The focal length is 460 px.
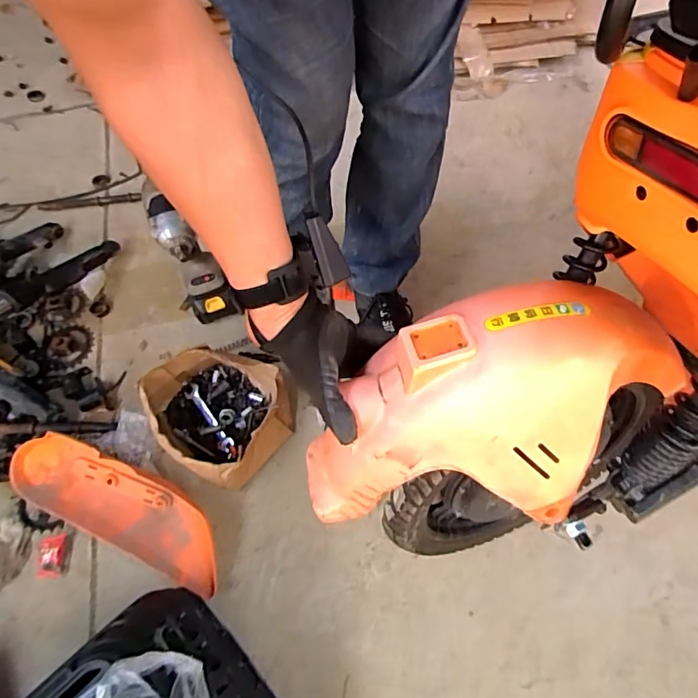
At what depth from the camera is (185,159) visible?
0.327m

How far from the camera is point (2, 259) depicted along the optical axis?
2.897 feet

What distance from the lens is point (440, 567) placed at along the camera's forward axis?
28.06 inches

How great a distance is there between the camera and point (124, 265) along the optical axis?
959 mm

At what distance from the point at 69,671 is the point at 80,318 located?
573 mm

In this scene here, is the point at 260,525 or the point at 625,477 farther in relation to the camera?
the point at 260,525

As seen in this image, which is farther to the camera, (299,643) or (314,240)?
(299,643)

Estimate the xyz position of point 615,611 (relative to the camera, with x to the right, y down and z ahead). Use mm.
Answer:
(386, 370, 670)

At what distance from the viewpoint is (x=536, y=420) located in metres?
0.411

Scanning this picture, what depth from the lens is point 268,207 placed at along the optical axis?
0.367m

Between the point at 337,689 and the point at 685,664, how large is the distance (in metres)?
0.475

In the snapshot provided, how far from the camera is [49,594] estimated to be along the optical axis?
745mm

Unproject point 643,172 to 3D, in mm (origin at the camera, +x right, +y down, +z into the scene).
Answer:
(236, -142, 332)

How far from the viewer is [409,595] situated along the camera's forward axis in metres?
0.704

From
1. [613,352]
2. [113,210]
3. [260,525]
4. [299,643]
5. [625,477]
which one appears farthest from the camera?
[113,210]

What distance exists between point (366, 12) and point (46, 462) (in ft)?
2.488

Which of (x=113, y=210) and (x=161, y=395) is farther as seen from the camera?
(x=113, y=210)

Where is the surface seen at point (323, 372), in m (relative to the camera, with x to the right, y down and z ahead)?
(-0.020, 0.018, 0.439)

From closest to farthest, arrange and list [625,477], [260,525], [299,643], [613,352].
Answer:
[613,352], [625,477], [299,643], [260,525]

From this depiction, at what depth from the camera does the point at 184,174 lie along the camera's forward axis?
13.12 inches

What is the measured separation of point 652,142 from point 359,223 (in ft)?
1.493

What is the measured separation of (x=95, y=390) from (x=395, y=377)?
610 mm

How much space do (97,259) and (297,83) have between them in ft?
2.071
